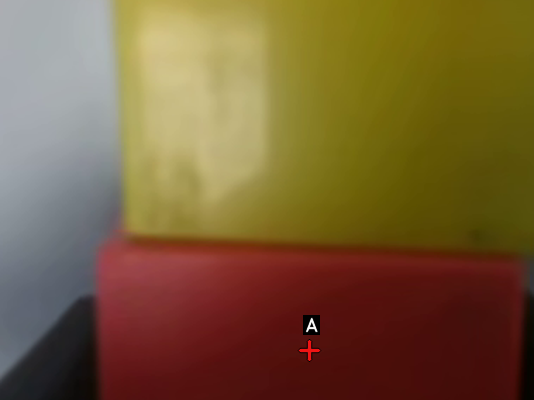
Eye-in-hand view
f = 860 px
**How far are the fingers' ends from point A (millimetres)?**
27 millimeters.

